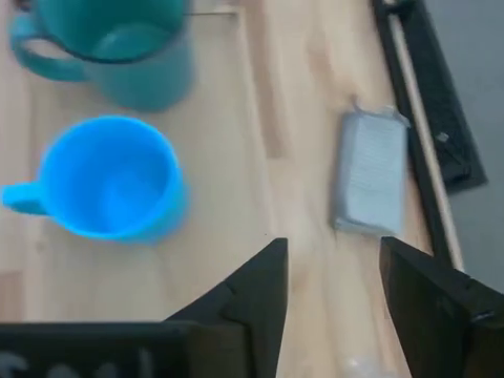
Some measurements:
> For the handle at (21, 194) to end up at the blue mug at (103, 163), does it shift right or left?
right
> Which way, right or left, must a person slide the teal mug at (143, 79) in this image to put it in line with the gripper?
right
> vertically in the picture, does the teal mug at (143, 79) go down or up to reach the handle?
down
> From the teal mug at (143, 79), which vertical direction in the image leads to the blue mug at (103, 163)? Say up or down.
down
